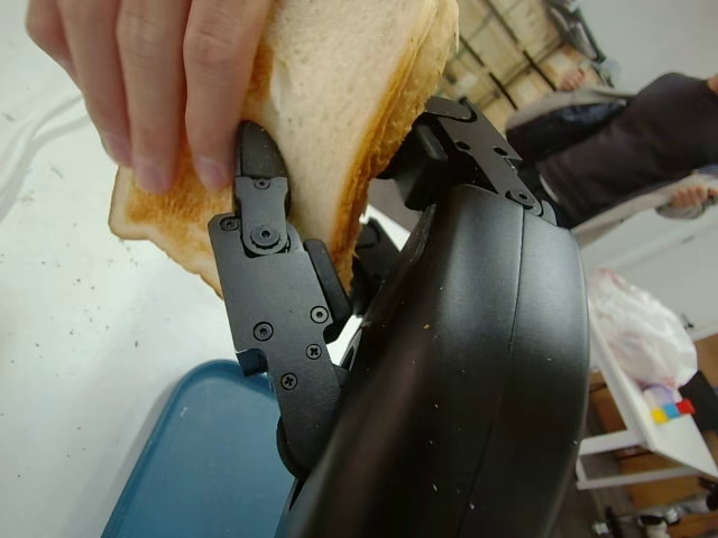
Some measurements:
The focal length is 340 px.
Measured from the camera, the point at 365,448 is five centimetres away.
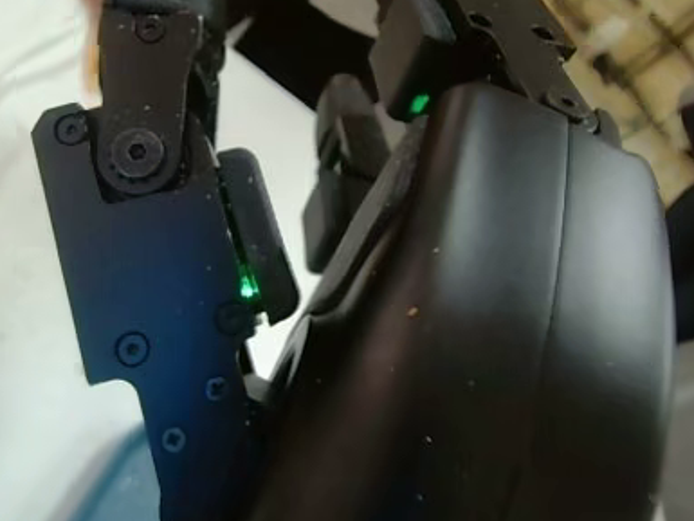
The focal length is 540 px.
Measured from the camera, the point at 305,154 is forty-four centimetres away.
